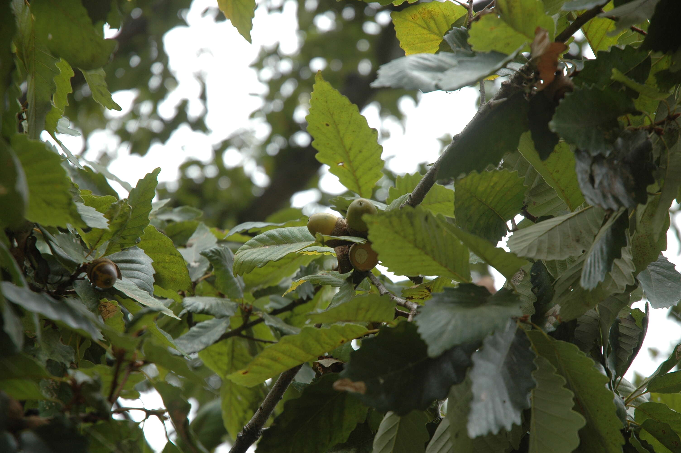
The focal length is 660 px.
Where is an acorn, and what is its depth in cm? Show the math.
Location: (328, 227)
Endpoints: (310, 218), (348, 242)
Apparent size = √((348 - 310)² + (242 - 218)²) = 45 px
True size ≈ 3.5 cm
Distance = focal length × true size / apparent size = 660 × 3.5 / 45 = 51.3 cm
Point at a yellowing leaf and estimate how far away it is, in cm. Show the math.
Location: (344, 139)
Endpoints: (315, 78), (370, 196)
Apparent size = √((370 - 315)² + (196 - 78)²) = 130 px
True size ≈ 10.3 cm
Distance = focal length × true size / apparent size = 660 × 10.3 / 130 = 52.3 cm
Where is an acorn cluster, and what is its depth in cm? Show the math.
Location: (348, 228)
Endpoints: (332, 214), (363, 276)
Apparent size = √((363 - 332)² + (276 - 214)²) = 69 px
True size ≈ 5.2 cm
Distance = focal length × true size / apparent size = 660 × 5.2 / 69 = 49.7 cm
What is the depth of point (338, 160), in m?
0.52
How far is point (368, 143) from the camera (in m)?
0.52
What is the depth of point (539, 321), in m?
0.45
